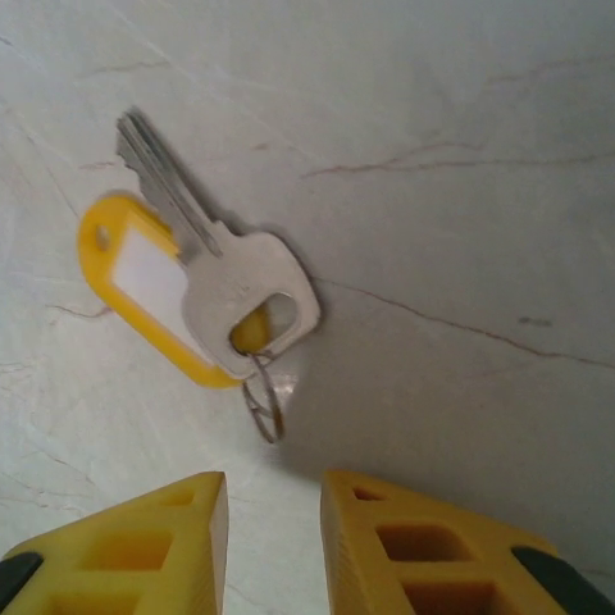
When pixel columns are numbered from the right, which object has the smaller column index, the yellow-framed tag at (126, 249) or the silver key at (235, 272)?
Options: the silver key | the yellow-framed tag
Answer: the silver key
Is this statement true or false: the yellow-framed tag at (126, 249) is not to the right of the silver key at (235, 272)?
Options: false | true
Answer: true
